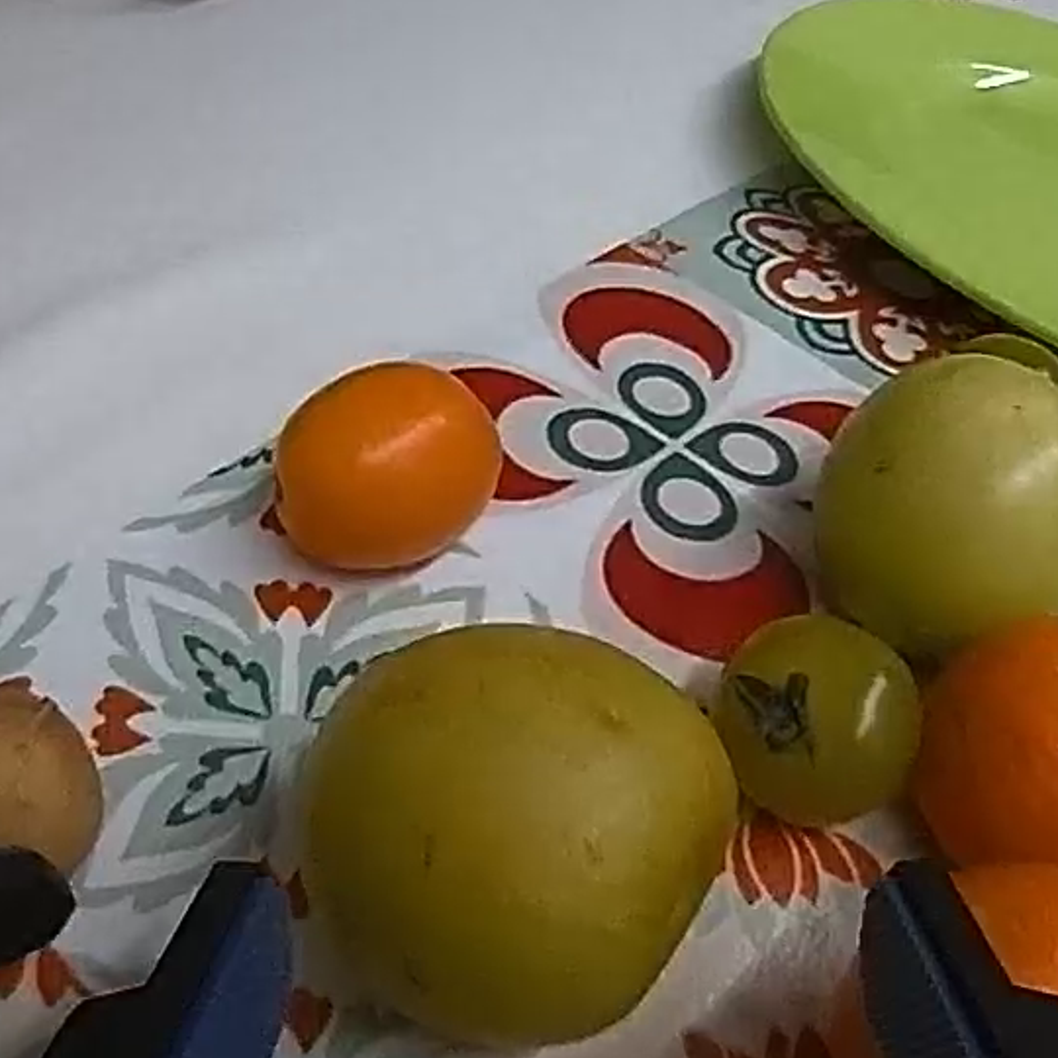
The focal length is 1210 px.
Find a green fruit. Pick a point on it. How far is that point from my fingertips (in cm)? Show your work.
Where the fingertips would meet: at (587, 893), depth ≈ 12.9 cm
Green fruit: at (520, 806), depth ≈ 11.5 cm
Ahead = object depth - fingertip depth = 11.5 - 12.9 = -1.4 cm
Right of the fingertips ≈ -0.7 cm
Down from the fingertips ≈ -1.3 cm
Total distance = √(ahead² + right² + down²) = √((-1.4)² + (-0.7)² + (-1.3)²) = 2.0 cm
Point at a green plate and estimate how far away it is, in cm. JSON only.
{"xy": [1053, 169], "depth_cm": 31.8}
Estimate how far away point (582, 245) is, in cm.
26.0
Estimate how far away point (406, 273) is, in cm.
24.4
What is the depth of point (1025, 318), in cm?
23.2
